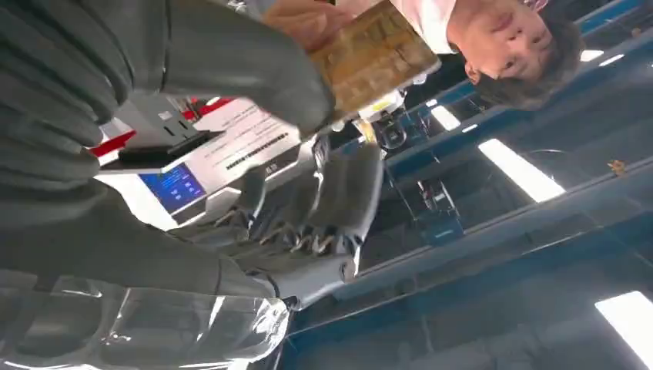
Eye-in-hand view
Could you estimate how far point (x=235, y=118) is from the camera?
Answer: approx. 6.62 metres
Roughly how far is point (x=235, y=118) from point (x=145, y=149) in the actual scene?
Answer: approx. 5.54 metres
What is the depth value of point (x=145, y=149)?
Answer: approx. 1.33 metres
